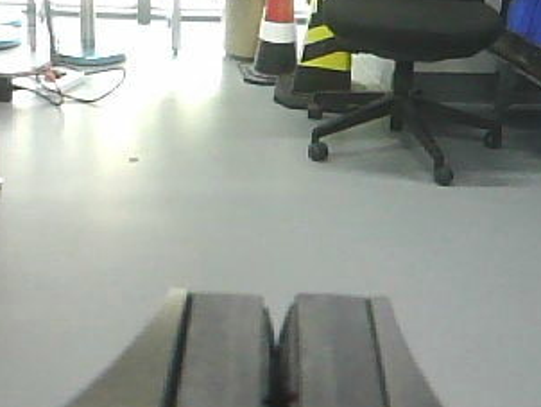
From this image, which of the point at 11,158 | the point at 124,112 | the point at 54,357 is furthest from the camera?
the point at 124,112

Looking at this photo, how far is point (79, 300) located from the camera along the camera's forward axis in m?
1.868

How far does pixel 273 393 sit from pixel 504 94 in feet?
10.314

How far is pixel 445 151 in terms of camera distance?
9.168 ft

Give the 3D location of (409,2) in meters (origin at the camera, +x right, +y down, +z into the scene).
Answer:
(0.413, -0.599, 2.612)

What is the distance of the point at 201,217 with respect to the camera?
226.5cm

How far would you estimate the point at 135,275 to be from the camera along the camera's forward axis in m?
1.975

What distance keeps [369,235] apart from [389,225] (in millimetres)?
88

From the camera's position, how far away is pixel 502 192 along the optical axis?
8.283 feet

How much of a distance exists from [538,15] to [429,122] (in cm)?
55.1

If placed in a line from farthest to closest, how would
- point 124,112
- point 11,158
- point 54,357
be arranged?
point 124,112 → point 11,158 → point 54,357

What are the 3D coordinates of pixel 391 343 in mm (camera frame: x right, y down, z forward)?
(15, 17, 111)

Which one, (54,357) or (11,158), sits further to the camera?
(11,158)

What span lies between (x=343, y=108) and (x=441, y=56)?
63.2 centimetres

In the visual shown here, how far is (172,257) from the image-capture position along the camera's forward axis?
2064mm

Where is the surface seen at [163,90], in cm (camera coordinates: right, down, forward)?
(-38.8, -41.4, 319.8)

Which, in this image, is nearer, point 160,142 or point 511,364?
point 511,364

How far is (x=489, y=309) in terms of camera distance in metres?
1.932

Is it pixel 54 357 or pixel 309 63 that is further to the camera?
pixel 309 63

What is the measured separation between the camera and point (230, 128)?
9.423 ft

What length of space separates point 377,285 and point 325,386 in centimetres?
191.2

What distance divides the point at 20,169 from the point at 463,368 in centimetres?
137.9

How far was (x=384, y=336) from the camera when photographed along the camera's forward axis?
11.2cm
